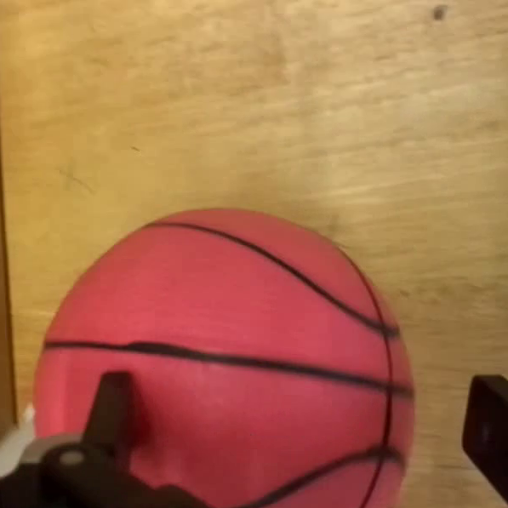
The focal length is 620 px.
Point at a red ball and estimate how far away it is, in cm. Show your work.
Pixel: (225, 307)
Edges: (74, 286), (410, 442)
Apparent size = √((410 − 74)² + (442 − 286)²) = 370 px
Physical size ≈ 9.9 cm
Distance = focal length × physical size / apparent size = 620 × 9.9 / 370 = 16.6 cm
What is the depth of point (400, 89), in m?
0.213
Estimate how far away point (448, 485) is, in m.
0.237
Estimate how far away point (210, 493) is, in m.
0.149
